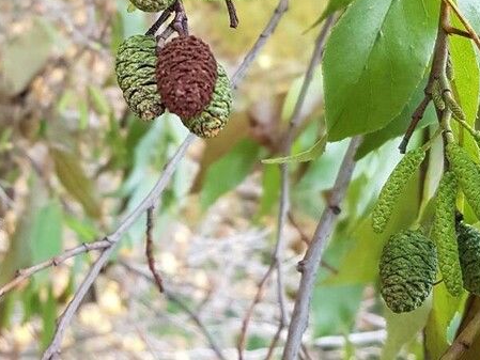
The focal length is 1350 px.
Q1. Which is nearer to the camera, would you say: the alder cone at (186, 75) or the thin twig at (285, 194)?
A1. The alder cone

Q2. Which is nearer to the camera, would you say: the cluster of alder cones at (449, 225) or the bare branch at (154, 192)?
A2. The cluster of alder cones

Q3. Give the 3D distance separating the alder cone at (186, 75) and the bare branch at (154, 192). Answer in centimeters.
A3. Approx. 9.2 cm

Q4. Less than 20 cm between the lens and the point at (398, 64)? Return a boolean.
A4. False

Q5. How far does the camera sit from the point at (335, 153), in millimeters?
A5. Approx. 547 mm

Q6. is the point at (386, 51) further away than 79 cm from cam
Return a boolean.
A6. False

